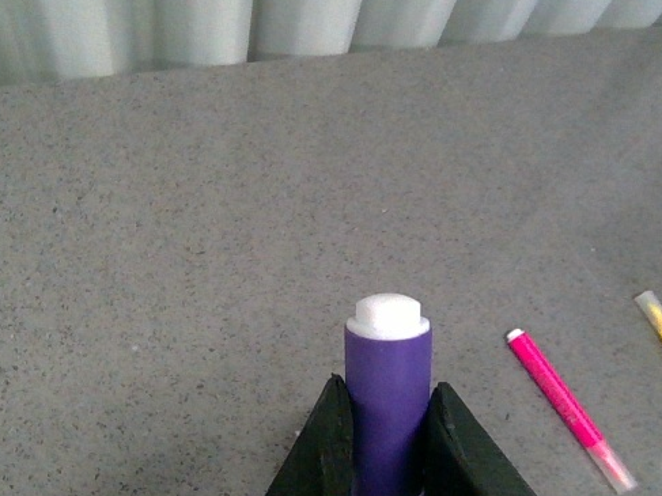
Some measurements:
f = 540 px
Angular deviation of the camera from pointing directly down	40 degrees
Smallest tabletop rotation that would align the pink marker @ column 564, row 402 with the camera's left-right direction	57 degrees
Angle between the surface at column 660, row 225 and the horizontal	0 degrees
